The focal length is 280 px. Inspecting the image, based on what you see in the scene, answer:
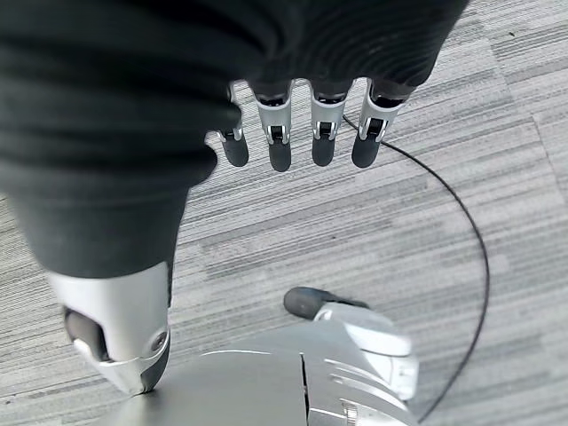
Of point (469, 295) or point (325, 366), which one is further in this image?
point (469, 295)

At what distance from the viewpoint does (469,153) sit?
1.836ft

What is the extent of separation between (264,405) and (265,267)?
507 millimetres

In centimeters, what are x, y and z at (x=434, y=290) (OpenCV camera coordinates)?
(31.7, 12.7, 54.8)

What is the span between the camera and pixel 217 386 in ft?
0.41

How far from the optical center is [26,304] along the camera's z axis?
731 mm

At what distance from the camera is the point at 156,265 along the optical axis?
0.226ft

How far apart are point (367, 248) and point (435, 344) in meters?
0.22

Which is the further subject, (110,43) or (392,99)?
(392,99)

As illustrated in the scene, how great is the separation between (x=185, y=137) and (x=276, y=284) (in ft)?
1.87

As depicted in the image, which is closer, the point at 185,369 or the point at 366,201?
the point at 185,369

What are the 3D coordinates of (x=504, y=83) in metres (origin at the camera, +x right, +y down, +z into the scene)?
(0.469, -0.286, 0.562)

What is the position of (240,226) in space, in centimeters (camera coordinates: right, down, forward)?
(-7.2, 0.2, 63.5)

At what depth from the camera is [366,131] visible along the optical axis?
158mm

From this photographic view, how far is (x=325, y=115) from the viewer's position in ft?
0.50

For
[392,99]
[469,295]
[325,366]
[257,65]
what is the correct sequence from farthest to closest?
1. [469,295]
2. [325,366]
3. [392,99]
4. [257,65]

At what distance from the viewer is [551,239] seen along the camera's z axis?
52.2 centimetres

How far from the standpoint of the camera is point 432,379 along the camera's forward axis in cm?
53.7

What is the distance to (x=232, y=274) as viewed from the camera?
62.9cm

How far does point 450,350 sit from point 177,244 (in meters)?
0.61

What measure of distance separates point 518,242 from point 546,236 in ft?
0.16

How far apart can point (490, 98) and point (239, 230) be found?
0.58 metres

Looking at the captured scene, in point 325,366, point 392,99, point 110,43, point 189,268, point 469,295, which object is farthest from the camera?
point 189,268
